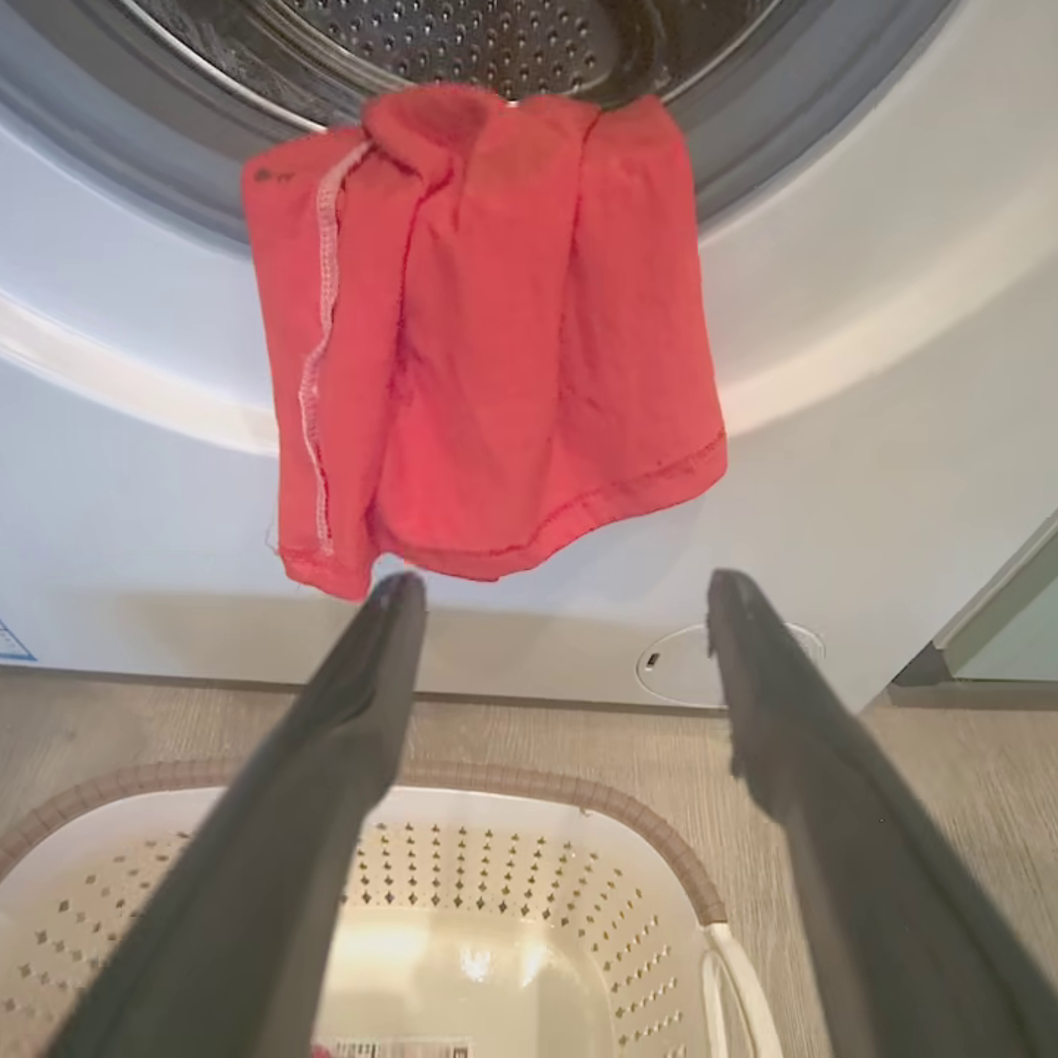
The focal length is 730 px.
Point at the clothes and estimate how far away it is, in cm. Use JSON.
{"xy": [490, 338], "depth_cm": 24.3}
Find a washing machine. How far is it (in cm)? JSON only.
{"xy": [973, 369], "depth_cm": 26.7}
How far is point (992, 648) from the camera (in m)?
0.432
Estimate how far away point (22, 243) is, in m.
0.242
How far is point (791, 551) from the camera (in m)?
0.349
